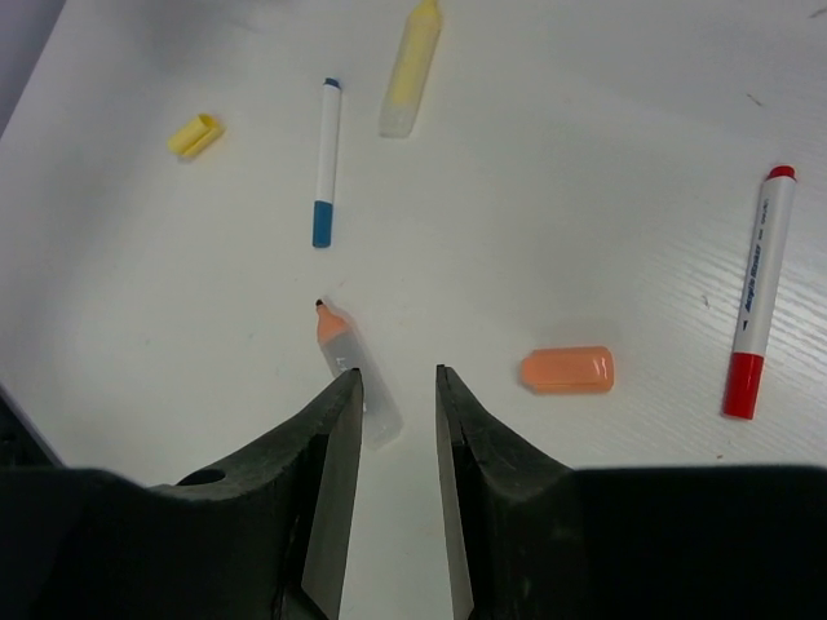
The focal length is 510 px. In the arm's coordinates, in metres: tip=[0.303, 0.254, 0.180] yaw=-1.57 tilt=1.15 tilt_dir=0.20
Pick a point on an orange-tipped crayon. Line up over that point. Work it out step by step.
Orange-tipped crayon: at (346, 355)
Spot straight below the gripper: (518, 405)
Offset right in the picture ≈ -0.102 m
Offset up in the picture ≈ 0.034 m
Picture right, in the arm's axes = (cos(yaw), sin(yaw)) = (cos(-1.57), sin(-1.57)) = (0.001, -1.000)
Picture up, in the arm's axes = (-sin(yaw), cos(yaw)) = (1.000, 0.001)
Move = offset right × picture right + offset up × picture up = -0.102 × (0.001, -1.000) + 0.034 × (1.000, 0.001) = (0.034, 0.102) m
Goal = tip + move = (0.303, 0.254) + (0.034, 0.102) = (0.337, 0.356) m
Length of the move = √(0.034² + 0.102²) = 0.108 m
Lined up before the move (within 0.02 m)? 0.108 ≥ 0.02, so no
